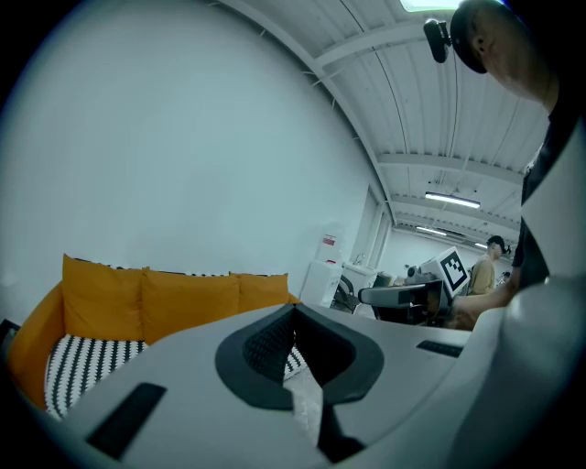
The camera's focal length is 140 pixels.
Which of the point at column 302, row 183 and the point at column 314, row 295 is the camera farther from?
The point at column 314, row 295
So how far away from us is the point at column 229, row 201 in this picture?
0.87 m
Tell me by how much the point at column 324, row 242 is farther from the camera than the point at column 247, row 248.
0.51 m
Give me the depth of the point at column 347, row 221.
2.09 m
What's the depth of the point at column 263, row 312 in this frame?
0.09 m
